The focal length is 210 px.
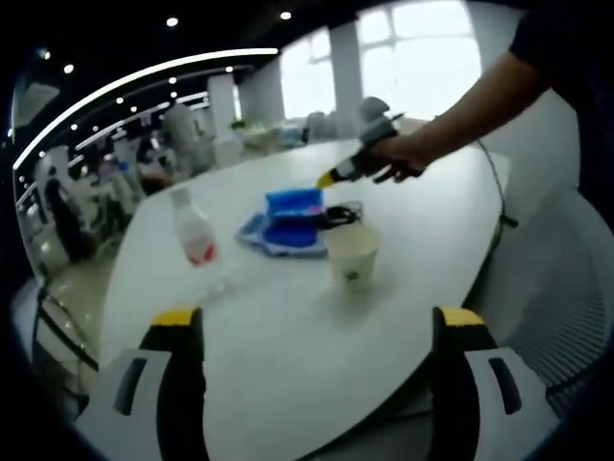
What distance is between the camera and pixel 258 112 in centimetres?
487.8

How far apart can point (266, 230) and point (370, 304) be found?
0.26 metres

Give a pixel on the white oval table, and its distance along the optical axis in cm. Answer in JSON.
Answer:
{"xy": [288, 327], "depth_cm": 24.6}

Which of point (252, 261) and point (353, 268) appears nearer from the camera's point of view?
point (353, 268)

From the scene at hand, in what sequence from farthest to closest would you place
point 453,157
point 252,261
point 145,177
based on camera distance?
point 145,177
point 453,157
point 252,261

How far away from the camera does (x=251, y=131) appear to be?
3.12 meters

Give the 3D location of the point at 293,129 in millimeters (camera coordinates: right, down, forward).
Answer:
(-216, -1527, 2859)

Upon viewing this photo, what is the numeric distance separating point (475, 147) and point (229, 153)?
3.38 metres

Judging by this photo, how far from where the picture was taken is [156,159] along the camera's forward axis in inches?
74.15

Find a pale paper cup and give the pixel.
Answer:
(353, 254)

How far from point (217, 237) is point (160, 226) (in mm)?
269

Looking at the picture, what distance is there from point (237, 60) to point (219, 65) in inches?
19.69

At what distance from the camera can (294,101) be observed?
377.9cm

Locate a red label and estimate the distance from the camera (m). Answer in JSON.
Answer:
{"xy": [207, 253], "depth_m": 0.268}

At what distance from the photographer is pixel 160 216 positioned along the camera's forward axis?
60.3cm

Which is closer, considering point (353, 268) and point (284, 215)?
point (353, 268)

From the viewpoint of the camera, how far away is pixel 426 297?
0.820ft

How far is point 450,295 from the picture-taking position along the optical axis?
24.1 centimetres

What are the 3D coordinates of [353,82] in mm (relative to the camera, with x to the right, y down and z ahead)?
(689, -2258, 2484)

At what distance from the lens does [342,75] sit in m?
2.55
